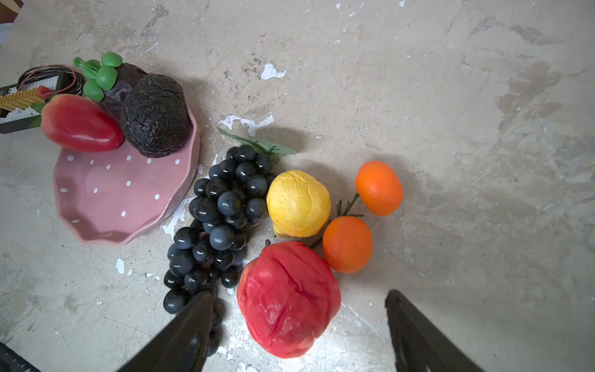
**Fingertips to the yellow lemon at pixel (297, 203): how far, in meters? Round it. Tell me briefly.**
Right now, the yellow lemon at pixel (297, 203) is 0.07m from the gripper tips.

